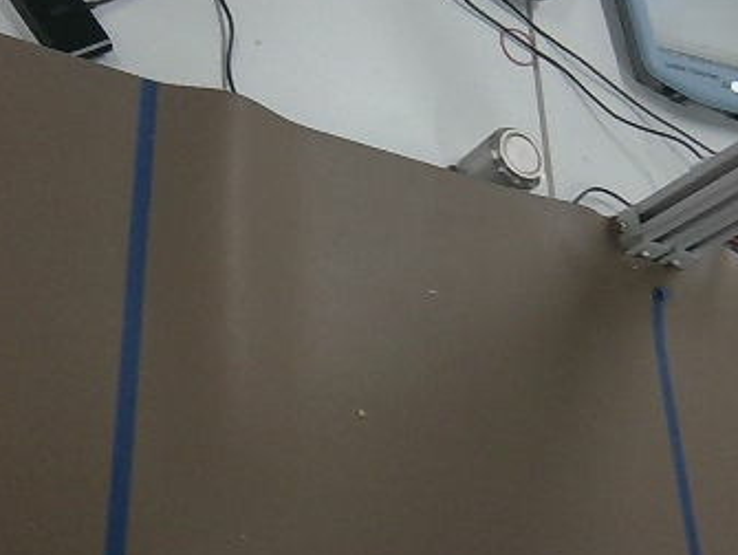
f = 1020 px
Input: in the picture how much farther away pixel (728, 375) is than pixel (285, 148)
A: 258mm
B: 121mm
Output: B
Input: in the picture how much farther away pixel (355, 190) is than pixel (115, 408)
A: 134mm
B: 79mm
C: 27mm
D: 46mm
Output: A
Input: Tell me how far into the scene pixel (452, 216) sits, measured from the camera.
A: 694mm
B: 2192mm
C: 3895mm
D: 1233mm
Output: A
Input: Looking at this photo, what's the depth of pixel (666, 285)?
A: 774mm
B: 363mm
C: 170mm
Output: A
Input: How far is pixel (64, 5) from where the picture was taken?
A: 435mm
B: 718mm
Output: B
